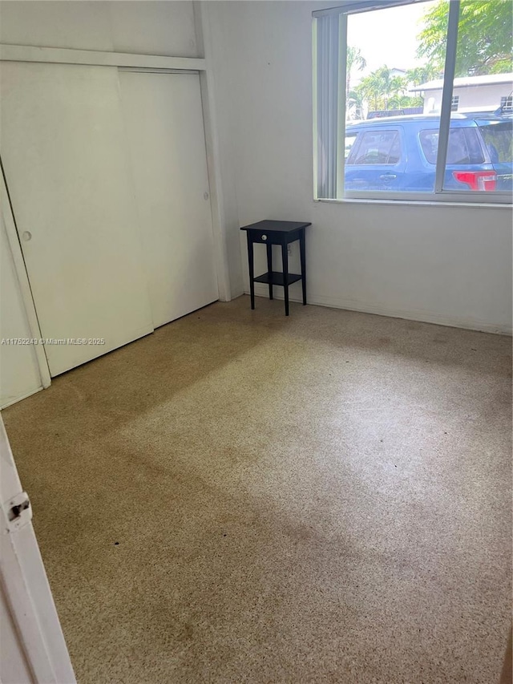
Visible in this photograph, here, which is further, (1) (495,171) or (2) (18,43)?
(1) (495,171)

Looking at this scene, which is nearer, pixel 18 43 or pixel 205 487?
pixel 205 487

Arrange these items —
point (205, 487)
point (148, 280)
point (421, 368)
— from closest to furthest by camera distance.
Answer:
point (205, 487)
point (421, 368)
point (148, 280)

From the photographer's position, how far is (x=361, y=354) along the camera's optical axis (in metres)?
3.39

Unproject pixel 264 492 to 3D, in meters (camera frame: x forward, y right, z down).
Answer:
(2.14, 0.03, 0.67)

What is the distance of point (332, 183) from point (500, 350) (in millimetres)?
1837

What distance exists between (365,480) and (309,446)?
35 cm

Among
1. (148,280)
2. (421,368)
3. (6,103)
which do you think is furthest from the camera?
(148,280)

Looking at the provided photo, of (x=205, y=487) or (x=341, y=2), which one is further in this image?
(x=341, y=2)

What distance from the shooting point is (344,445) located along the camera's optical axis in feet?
8.00

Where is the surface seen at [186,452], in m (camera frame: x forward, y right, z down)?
(2.44, -0.35, 0.56)

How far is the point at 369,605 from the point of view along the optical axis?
161 cm

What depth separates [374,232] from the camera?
12.6 ft

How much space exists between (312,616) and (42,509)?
4.10ft

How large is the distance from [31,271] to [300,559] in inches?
90.0

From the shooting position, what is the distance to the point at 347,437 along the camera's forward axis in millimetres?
2502

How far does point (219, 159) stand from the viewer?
13.6ft

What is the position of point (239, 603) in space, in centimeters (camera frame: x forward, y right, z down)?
(165, -6, 89)

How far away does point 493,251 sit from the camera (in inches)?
134

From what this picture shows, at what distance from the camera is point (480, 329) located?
11.8ft

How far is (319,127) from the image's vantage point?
384 cm

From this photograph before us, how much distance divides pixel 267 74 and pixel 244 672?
3.98 metres

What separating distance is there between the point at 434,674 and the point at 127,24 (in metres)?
3.91
